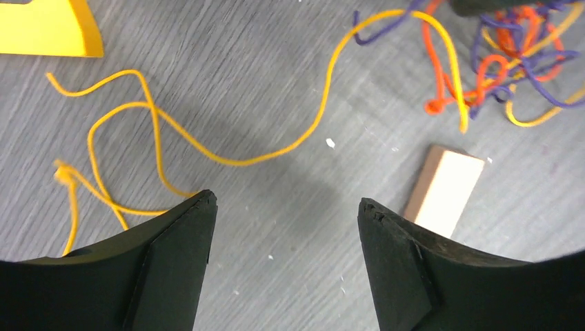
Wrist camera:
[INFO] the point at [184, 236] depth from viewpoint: 4.2 inches.
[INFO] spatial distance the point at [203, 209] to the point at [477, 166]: 5.6 inches.
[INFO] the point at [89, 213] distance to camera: 6.7 inches.
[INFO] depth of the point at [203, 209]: 5.0 inches.
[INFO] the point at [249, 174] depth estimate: 6.7 inches.
